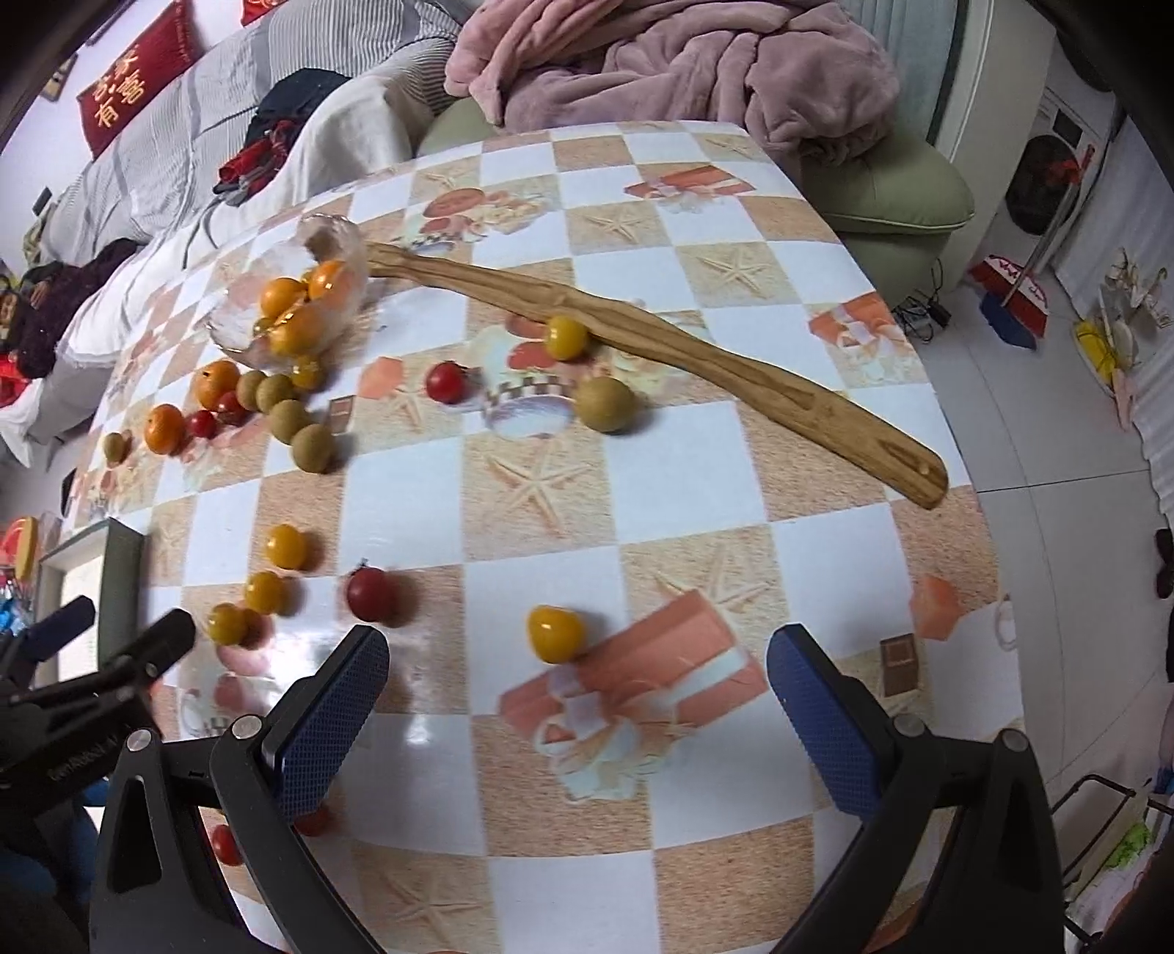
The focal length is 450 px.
Find the true width of the small yellow fruit seen at (x=556, y=630).
[1] 0.040 m [2] 0.021 m
2
Estimate the distance between the camera and the red cherry tomato seen at (x=446, y=382).
[1] 0.105 m [2] 0.425 m [3] 0.858 m [4] 0.211 m
4
How far do you reckon the red cherry tomato seen at (x=446, y=382) is from the small yellow fruit seen at (x=556, y=630)?
[1] 0.277 m [2] 0.131 m
2
